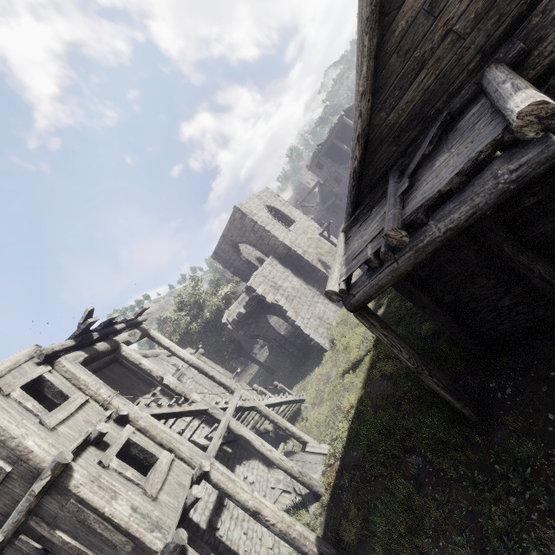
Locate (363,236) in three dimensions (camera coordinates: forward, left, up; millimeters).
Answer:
(6465, -2010, 960)

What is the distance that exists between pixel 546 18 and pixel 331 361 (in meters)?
16.1

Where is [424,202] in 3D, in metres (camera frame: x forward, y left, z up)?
(4.61, -2.44, 1.25)

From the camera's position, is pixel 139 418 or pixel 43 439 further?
pixel 139 418

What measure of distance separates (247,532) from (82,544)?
561cm

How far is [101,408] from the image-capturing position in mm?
7738

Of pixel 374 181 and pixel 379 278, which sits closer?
pixel 379 278

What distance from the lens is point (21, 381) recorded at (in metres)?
6.80

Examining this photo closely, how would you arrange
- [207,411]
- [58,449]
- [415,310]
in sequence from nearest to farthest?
[58,449]
[207,411]
[415,310]

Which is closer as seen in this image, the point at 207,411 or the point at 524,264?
the point at 524,264

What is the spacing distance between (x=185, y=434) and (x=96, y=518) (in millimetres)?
5988

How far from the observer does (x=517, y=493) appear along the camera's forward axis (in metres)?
5.10

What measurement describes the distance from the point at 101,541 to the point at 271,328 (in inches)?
630

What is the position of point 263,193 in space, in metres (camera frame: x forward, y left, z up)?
(24.91, 1.28, 7.51)

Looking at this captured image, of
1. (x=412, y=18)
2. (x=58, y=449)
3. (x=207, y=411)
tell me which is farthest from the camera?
(x=207, y=411)

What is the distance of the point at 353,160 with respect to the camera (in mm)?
6617

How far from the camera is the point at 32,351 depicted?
25.3 ft

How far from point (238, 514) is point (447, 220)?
11.4 meters

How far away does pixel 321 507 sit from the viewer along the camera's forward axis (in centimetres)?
965

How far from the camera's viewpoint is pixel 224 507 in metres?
9.63

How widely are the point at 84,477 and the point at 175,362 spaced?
9.64 meters

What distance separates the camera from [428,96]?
5355 millimetres

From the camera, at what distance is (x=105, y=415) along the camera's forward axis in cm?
743
